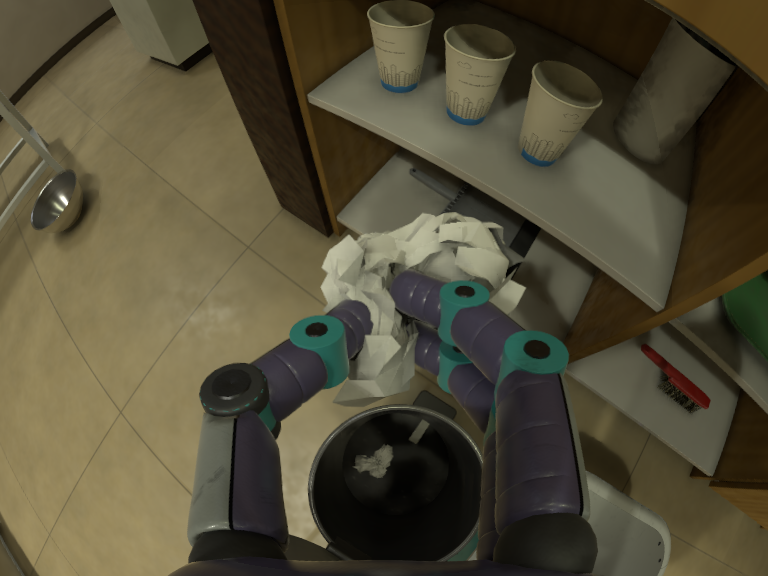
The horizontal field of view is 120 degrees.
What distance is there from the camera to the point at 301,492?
0.737 meters

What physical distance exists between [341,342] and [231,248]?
0.963m

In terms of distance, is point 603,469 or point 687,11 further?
point 603,469

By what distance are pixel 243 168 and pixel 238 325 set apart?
510 millimetres

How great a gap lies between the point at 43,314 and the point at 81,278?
227 millimetres

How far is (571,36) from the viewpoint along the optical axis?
1.893 ft

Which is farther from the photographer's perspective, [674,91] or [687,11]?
[674,91]

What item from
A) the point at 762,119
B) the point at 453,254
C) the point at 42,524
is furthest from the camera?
the point at 42,524

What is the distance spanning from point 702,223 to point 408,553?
0.645 meters

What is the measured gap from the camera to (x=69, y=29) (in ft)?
4.934

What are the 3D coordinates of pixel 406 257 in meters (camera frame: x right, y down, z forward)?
(0.007, -0.010, 0.122)

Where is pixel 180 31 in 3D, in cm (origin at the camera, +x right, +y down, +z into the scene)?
(-83.7, -105.6, 108.5)

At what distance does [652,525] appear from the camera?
1.531 feet

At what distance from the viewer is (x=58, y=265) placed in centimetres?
96.1

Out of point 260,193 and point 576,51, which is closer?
point 576,51

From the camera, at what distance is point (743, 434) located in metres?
0.573

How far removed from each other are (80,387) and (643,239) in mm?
1386

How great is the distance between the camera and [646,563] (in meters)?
0.437

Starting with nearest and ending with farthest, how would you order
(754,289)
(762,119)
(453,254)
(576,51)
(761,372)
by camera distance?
1. (453,254)
2. (762,119)
3. (761,372)
4. (754,289)
5. (576,51)

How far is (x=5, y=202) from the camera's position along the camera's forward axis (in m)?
1.106

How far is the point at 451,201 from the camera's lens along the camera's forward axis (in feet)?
2.707

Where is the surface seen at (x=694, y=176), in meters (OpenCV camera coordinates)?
(0.534, -0.192, 0.451)

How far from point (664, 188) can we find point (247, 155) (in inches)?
44.08
